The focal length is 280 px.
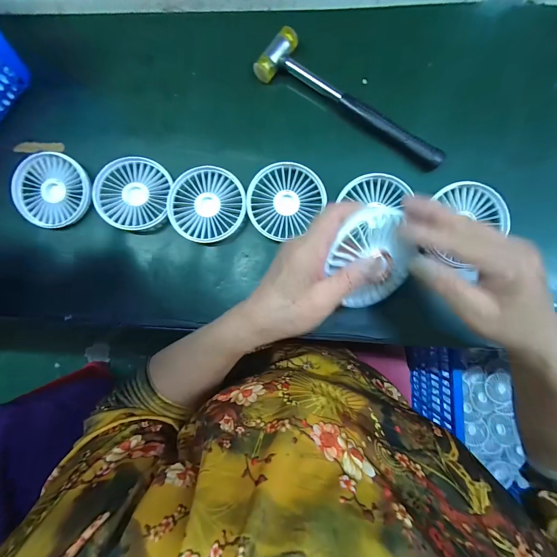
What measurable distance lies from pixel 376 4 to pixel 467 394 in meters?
0.958

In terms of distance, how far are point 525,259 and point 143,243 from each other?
0.361 metres

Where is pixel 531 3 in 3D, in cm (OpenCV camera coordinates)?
(29.3, -31.8, 32.3)

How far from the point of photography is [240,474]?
0.175m

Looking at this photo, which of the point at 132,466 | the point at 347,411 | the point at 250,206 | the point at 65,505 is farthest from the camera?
the point at 250,206

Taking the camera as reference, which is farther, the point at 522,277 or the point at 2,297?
the point at 2,297

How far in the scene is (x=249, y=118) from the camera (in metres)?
0.351

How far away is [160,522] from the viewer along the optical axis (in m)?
0.148

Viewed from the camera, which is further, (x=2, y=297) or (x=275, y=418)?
(x=2, y=297)

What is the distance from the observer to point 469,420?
2.779 feet

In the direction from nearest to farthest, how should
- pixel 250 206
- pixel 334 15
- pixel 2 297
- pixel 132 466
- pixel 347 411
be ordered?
1. pixel 132 466
2. pixel 347 411
3. pixel 250 206
4. pixel 334 15
5. pixel 2 297

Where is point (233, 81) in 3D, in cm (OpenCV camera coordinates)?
(-5.7, -25.0, 35.5)

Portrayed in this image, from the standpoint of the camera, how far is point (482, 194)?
11.78 inches

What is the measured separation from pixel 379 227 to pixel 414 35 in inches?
11.40

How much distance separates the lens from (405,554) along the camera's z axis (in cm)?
14.6

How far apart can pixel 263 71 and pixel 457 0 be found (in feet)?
0.804

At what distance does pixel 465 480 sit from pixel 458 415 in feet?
1.613

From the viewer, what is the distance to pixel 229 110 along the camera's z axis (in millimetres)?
354

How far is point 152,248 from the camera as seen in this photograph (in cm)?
34.1

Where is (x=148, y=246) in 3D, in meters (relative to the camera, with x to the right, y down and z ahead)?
(-0.158, -0.039, 0.341)

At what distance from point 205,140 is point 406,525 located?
40.3 centimetres

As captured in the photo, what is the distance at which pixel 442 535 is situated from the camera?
6.73 inches

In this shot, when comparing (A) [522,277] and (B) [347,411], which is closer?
(A) [522,277]
